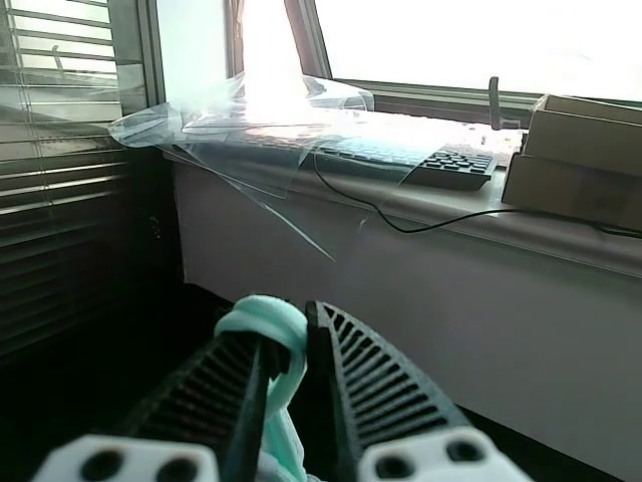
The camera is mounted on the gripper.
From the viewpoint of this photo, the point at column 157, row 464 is 7.5 cm away.
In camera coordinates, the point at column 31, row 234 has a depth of 60.0 cm.
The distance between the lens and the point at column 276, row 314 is 12.4 cm.
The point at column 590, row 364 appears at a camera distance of 42.5 cm.
